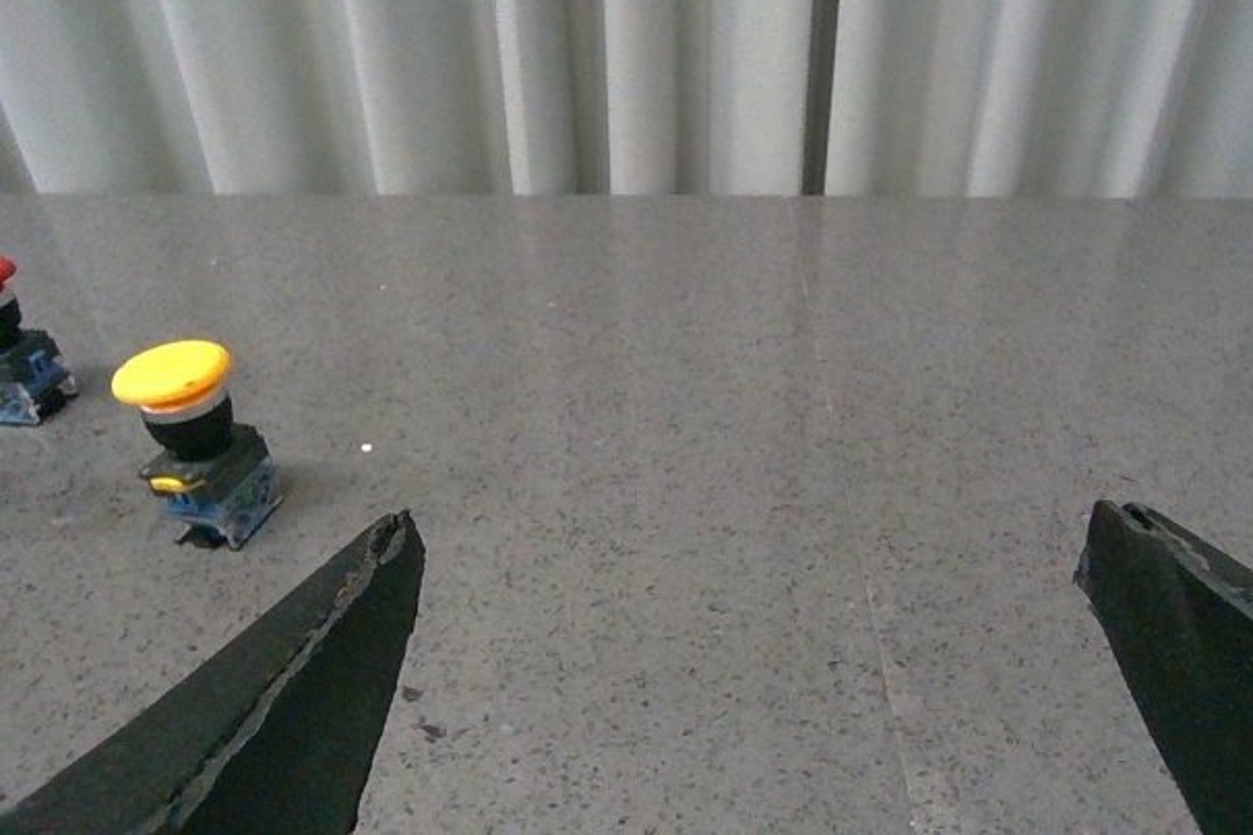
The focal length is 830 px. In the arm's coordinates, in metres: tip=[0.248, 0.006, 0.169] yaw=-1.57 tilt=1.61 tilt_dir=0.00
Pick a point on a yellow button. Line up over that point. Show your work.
Yellow button: at (168, 379)
Where the gripper would land: below the picture
Error right in the picture ≈ -0.185 m
Error up in the picture ≈ 0.172 m
Picture right, in the arm's axes = (cos(yaw), sin(yaw)) = (cos(-1.57), sin(-1.57)) = (0.001, -1.000)
Picture up, in the arm's axes = (-sin(yaw), cos(yaw)) = (1.000, 0.001)
Move = error right · picture right + error up · picture up = -0.185 · (0.001, -1.000) + 0.172 · (1.000, 0.001) = (0.172, 0.185) m
Target = tip + move = (0.248, 0.006) + (0.172, 0.185) = (0.420, 0.191) m
Distance to move = √(0.172² + 0.185²) = 0.253 m
Lined up before the move (within 0.02 m)? 0.253 ≥ 0.02, so no
